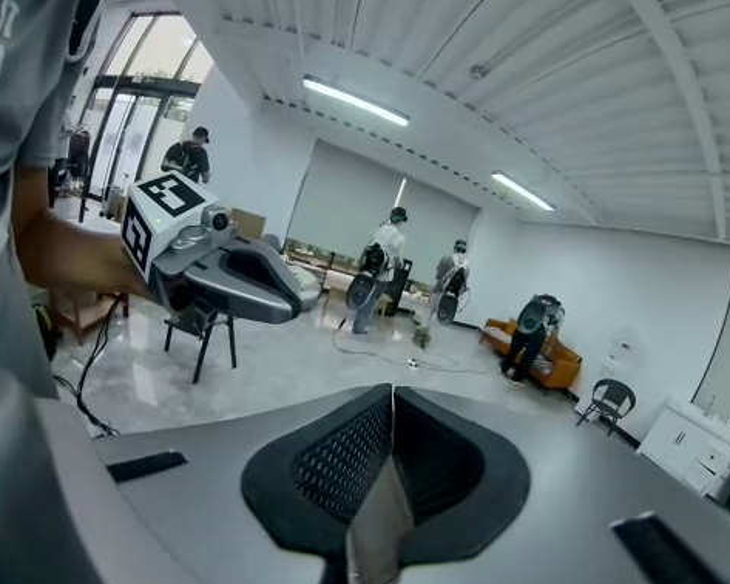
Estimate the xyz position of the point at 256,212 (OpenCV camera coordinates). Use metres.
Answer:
(-1.784, -1.259, 3.546)

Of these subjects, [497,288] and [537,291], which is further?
[497,288]

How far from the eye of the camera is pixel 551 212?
10.955 ft

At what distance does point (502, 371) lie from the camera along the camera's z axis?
9.933 feet

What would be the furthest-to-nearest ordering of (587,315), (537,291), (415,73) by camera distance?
(537,291), (587,315), (415,73)

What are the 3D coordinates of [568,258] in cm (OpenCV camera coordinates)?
(343.8, -50.3, 306.0)

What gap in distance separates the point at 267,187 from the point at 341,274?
1.921m

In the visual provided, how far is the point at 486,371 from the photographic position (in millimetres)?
2897

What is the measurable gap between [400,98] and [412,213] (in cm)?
216.4

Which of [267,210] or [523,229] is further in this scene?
[523,229]

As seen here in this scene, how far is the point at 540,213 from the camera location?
3575 millimetres

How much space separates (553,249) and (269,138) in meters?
5.296

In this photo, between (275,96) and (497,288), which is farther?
(497,288)

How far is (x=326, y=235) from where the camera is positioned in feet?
12.934

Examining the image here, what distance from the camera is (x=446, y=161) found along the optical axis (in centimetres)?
334.7

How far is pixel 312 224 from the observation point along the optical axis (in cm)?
384.5

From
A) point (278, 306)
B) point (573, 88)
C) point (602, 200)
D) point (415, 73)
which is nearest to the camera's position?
point (278, 306)

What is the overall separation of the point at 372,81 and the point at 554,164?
230.6cm

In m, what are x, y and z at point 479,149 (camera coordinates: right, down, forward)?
(1.471, -1.869, 2.491)

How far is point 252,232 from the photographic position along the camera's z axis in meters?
3.417

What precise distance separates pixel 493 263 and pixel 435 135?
294.2 centimetres

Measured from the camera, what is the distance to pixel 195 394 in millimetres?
1268

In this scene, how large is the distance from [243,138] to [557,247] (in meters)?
5.721
